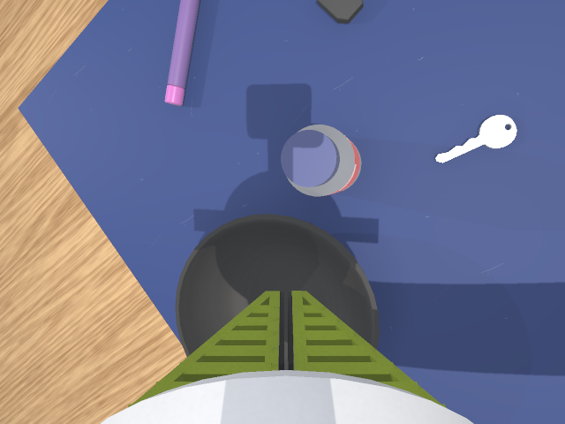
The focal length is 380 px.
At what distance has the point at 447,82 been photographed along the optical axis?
0.850 feet

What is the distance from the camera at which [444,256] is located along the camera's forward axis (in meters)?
0.269

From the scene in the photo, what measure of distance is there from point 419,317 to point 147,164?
251 millimetres

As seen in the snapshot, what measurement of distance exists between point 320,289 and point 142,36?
25.4cm

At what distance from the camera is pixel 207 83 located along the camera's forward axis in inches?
12.06

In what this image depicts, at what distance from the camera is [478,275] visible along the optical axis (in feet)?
0.867

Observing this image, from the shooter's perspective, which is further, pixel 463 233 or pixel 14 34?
pixel 14 34

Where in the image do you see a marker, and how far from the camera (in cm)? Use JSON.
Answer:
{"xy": [181, 51], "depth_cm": 29.6}

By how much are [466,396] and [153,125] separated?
1.054 feet

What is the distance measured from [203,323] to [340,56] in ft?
0.739

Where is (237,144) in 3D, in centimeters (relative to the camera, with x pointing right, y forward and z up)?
(-3.6, 30.4, 5.4)

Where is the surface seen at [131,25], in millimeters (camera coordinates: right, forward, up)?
(-127, 320, 157)

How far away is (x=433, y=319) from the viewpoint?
10.82 inches

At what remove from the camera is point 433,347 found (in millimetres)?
277

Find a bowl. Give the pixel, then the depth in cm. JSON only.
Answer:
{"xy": [269, 265], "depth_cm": 30.1}

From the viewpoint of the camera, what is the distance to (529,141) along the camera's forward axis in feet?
0.817

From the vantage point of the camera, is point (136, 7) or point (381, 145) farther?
point (136, 7)

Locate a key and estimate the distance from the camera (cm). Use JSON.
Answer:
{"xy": [486, 137], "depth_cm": 25.2}

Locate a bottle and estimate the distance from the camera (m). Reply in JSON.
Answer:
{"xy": [320, 161], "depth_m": 0.199}

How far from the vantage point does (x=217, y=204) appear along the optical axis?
313 mm

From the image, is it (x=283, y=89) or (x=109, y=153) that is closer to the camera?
(x=283, y=89)
